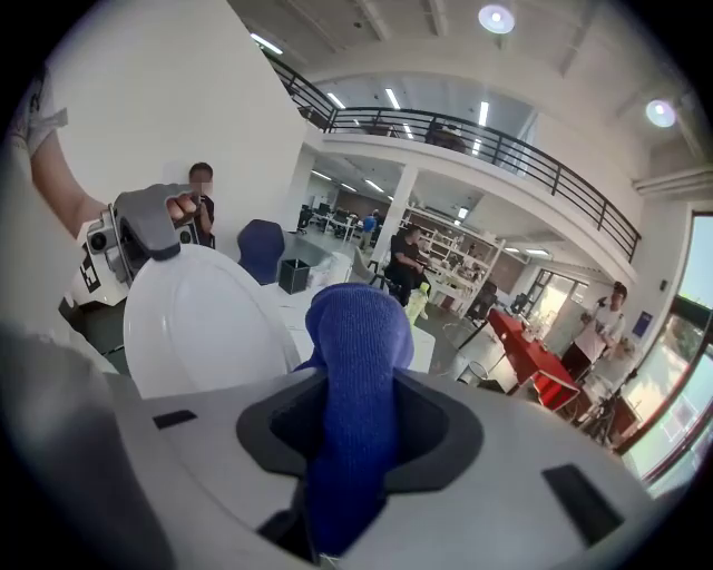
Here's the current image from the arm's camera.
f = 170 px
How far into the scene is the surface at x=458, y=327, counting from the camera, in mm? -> 2689 mm
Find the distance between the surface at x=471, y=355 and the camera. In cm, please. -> 200.7 cm
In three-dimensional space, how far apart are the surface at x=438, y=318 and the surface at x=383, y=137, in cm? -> 365.9 cm
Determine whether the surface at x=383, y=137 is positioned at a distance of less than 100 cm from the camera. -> No
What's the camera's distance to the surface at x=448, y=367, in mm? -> 1653 mm
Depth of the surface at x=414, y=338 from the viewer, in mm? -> 653 mm
